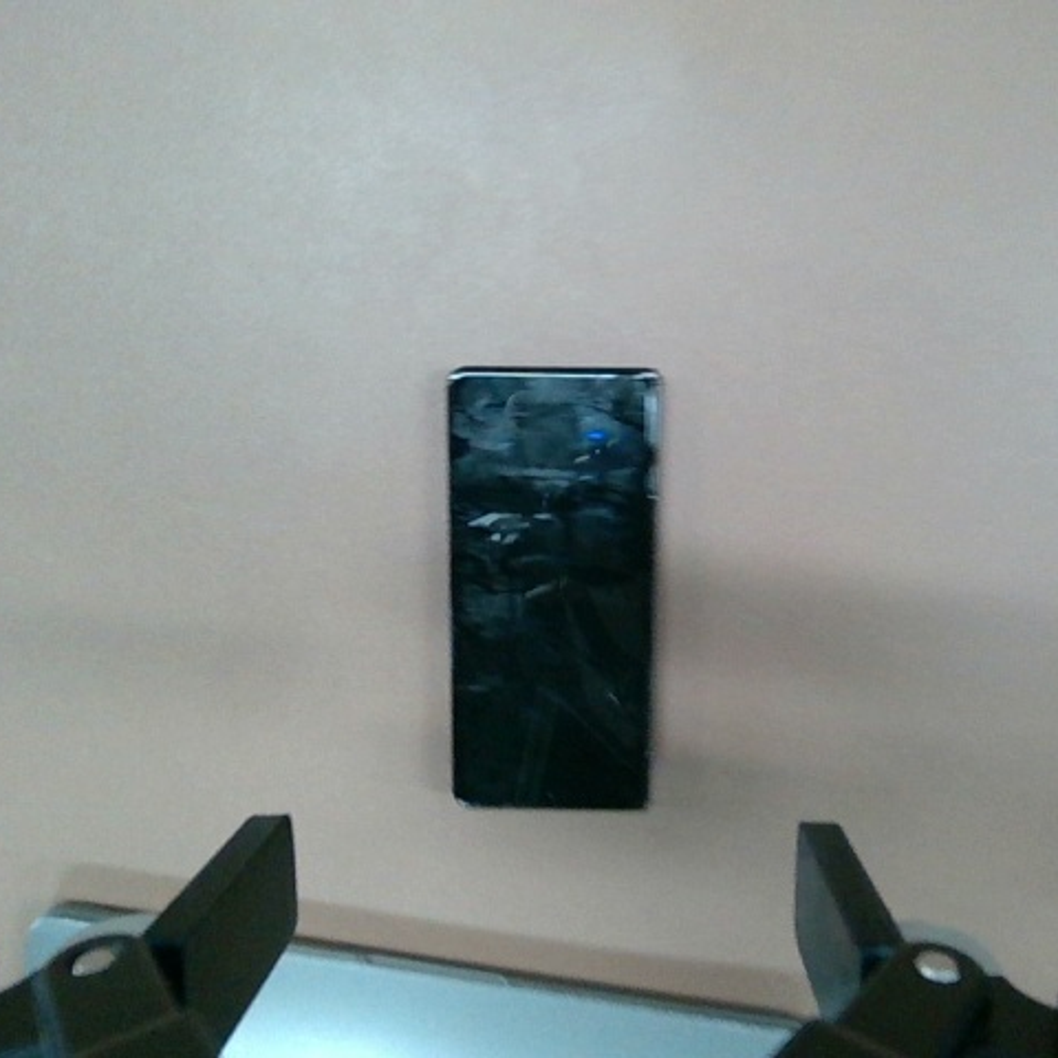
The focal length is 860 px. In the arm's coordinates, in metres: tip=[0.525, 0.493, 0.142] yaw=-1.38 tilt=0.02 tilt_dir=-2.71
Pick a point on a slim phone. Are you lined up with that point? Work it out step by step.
Slim phone: pixel (552, 461)
Going straight down, the gripper lands at: (572, 653)
Gap right in the picture ~ -0.006 m
Gap up in the picture ~ 0.066 m
Picture right, in the arm's axes = (cos(yaw), sin(yaw)) = (cos(-1.38), sin(-1.38)) = (0.190, -0.982)
Picture up, in the arm's axes = (-sin(yaw), cos(yaw)) = (0.982, 0.190)
Move = gap right * picture right + gap up * picture up = -0.006 * (0.190, -0.982) + 0.066 * (0.982, 0.190) = (0.064, 0.018) m
Target = tip + move = (0.525, 0.493) + (0.064, 0.018) = (0.589, 0.511) m
Distance to move = sqrt(0.064**2 + 0.018**2) = 0.066 m
Lined up (within 0.02 m)? 0.066 >= 0.02, so no
